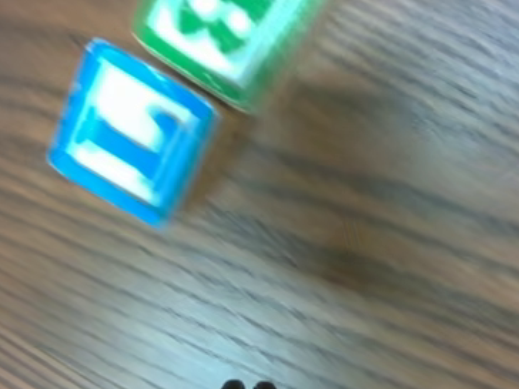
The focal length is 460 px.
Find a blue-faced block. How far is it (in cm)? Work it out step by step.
Pixel: (139, 123)
Edge pixels: (68, 99), (194, 169)
Span in the image = √((194 - 68)² + (169 - 99)²) = 144 px
Actual span ≈ 3.1 cm
Depth = focal length · actual span / span in the image = 460 · 3.1 / 144 = 9.9 cm
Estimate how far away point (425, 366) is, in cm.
12.6
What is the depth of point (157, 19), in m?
0.091
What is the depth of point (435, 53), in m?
0.109
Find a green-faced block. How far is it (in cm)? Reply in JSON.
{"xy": [224, 30], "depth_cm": 8.9}
